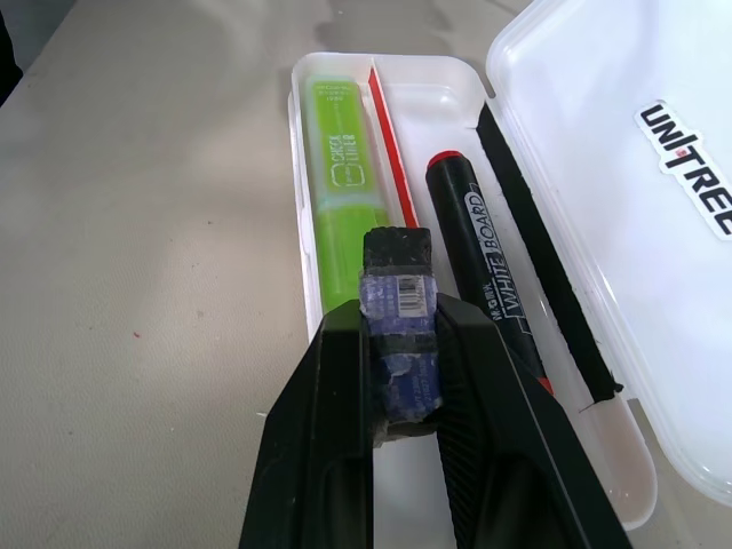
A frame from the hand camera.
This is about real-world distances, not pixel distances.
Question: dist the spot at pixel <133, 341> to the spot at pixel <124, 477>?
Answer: 3.9 cm.

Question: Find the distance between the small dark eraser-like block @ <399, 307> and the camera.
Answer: 8.6 cm.

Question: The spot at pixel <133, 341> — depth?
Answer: 13.6 cm.

